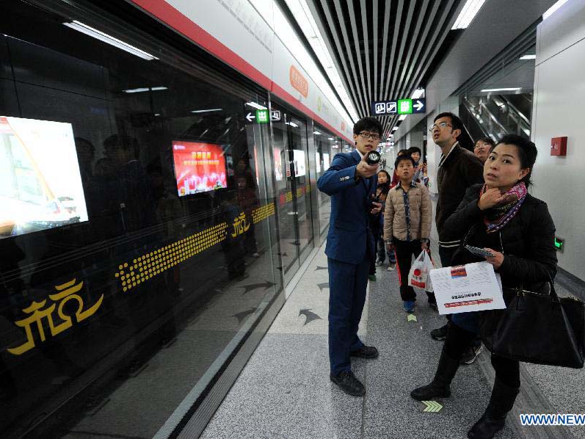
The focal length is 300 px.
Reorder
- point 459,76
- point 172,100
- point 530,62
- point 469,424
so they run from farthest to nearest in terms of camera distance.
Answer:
point 459,76 → point 530,62 → point 172,100 → point 469,424

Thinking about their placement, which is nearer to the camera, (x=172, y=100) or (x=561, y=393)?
(x=561, y=393)

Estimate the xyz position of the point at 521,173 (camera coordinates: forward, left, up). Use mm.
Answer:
(1355, -1065, 213)

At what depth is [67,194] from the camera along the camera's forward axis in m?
1.53

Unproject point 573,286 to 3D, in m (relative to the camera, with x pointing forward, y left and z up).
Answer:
(3.24, -3.14, -0.75)

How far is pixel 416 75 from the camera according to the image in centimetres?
928

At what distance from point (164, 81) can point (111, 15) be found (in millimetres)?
817

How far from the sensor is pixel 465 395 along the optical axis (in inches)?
75.3

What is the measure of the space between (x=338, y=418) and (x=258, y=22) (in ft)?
11.0

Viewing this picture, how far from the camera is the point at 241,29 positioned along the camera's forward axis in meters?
2.56

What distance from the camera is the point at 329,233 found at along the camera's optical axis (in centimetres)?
207

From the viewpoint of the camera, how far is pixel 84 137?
66.5 inches

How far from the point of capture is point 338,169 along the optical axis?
6.16 feet

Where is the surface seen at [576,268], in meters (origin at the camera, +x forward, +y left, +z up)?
(3.20, -3.15, -0.54)

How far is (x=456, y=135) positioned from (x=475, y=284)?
125 centimetres

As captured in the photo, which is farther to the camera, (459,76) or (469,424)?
(459,76)

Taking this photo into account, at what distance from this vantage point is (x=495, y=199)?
4.32 feet

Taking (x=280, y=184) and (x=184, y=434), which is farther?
(x=280, y=184)

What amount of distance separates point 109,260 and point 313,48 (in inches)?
228

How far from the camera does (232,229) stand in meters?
3.10

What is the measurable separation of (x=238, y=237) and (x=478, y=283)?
2400 millimetres

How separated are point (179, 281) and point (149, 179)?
0.86 meters

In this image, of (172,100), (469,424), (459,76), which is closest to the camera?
(469,424)
